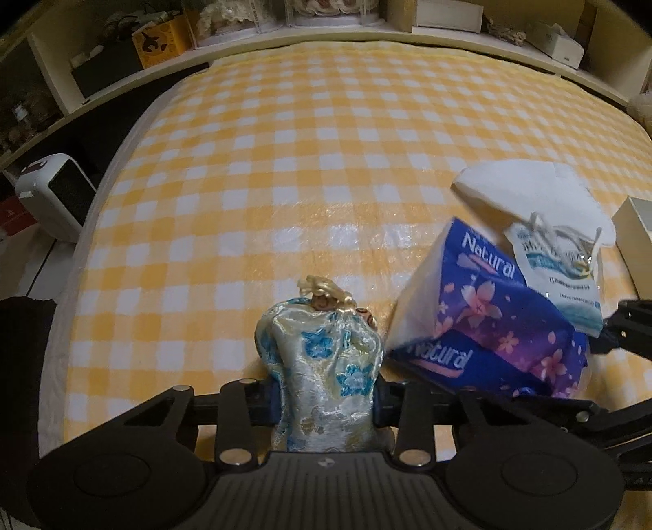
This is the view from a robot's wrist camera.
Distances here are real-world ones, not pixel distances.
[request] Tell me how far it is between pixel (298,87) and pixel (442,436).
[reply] 36.9 centimeters
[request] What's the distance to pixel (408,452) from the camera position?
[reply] Looks like 6.4 centimeters.
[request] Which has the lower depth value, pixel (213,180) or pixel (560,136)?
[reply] The nearer one is pixel (213,180).
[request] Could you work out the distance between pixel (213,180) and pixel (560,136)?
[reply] About 43.4 centimeters.
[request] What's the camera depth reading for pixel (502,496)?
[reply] I'd say 4.3 centimeters.
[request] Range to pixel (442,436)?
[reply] About 14.6 centimeters.
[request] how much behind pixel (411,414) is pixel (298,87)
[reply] 21.5 centimeters, approximately.
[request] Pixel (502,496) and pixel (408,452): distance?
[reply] 2.6 centimeters or so.
